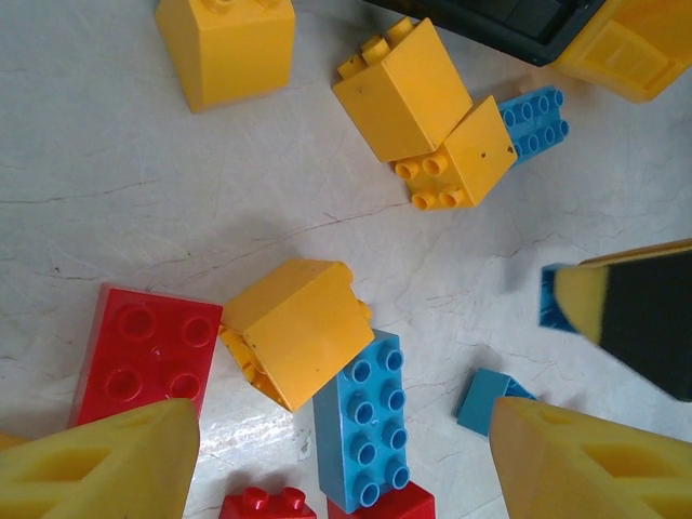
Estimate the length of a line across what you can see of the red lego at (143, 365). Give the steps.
Real size ≈ 3.3 cm
Edge pixels: (89, 353), (208, 380)
Size in pixels = √((208 − 89)² + (380 − 353)²) = 122 px
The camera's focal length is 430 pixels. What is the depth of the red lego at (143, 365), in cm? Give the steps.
Depth = focal length × real size ÷ size in pixels = 430 × 3.3 ÷ 122 = 11.6 cm
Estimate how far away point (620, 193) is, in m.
0.32
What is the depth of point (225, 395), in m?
0.15
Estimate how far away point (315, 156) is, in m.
0.17
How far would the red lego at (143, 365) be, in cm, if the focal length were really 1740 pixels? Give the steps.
Depth = focal length × real size ÷ size in pixels = 1740 × 3.3 ÷ 122 = 47.1 cm
